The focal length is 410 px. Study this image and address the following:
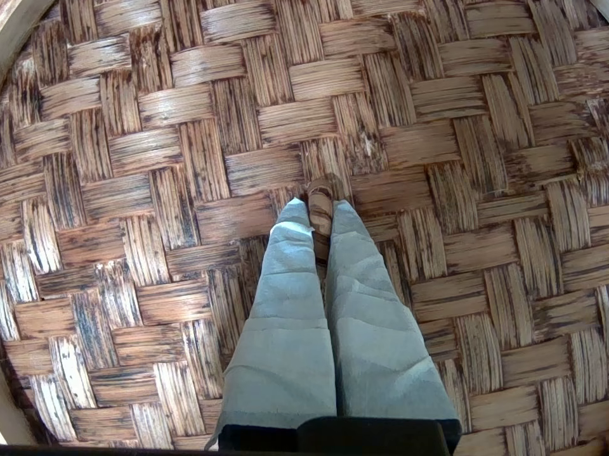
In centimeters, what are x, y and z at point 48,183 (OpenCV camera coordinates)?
(-9.7, -1.7, 15.0)

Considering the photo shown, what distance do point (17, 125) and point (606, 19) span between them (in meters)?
0.22

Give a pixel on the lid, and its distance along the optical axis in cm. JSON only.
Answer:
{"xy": [446, 158], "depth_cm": 15.3}

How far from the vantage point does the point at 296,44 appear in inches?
5.94

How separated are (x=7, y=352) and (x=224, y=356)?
3.44 inches

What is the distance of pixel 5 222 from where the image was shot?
0.502 feet

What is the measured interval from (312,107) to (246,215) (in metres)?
0.05

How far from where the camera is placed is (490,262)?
154 mm

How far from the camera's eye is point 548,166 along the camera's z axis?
154 millimetres

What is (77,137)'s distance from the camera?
15.0 centimetres

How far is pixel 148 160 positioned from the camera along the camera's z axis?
15.0 centimetres

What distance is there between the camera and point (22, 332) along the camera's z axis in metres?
0.15

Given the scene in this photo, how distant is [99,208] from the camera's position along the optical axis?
0.15 meters

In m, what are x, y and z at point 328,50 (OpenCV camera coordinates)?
(0.009, -0.065, 0.151)

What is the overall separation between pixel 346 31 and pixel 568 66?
8.1 centimetres
